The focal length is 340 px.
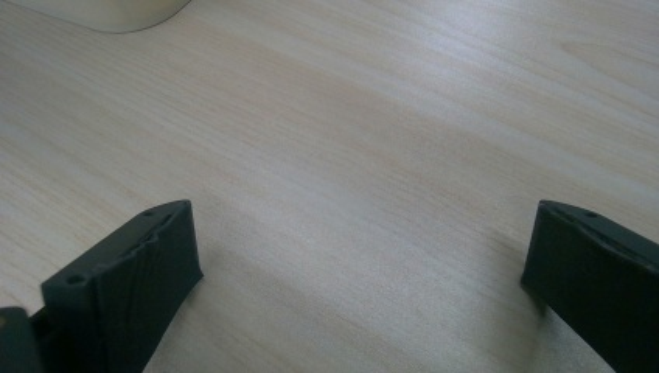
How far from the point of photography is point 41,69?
136 mm

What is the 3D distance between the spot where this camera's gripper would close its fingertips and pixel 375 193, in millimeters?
8

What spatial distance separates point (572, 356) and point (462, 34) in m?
0.126

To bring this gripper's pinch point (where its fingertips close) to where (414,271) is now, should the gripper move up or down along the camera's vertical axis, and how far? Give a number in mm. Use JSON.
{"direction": "down", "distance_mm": 19}

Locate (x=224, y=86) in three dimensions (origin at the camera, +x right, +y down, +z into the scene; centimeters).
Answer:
(-4.1, -3.9, 13.3)

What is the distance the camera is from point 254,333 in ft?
0.310

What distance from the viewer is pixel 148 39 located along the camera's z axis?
0.144 metres

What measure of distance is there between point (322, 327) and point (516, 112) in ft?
0.347

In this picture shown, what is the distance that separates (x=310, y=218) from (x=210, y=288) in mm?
36

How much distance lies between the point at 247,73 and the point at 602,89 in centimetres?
14.2

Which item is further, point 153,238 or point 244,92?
point 244,92

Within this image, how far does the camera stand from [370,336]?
0.095 m

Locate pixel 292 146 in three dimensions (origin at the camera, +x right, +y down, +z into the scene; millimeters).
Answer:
(-13, -14, 121)

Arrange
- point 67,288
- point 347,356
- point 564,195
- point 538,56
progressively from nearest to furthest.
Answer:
point 67,288
point 347,356
point 564,195
point 538,56

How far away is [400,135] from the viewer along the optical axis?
0.124 metres

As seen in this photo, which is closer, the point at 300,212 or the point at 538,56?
the point at 300,212

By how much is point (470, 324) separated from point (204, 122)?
111 mm

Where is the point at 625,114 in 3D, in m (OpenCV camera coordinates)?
(0.114, -0.028, 0.129)

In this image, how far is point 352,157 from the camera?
119 mm

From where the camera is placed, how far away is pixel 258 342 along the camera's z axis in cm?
9.4

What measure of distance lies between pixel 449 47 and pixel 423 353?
0.393ft

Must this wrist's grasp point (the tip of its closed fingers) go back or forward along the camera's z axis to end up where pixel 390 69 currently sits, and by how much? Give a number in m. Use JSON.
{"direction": "forward", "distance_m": 0.026}

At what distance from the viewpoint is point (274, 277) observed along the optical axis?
3.98 inches

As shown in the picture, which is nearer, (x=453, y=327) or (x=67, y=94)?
(x=453, y=327)

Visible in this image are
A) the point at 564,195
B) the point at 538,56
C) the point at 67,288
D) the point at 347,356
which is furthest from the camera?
the point at 538,56

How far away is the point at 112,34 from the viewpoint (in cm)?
14.5

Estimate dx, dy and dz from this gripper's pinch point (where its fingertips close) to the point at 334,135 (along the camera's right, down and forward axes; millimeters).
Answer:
(-7, -25, 11)
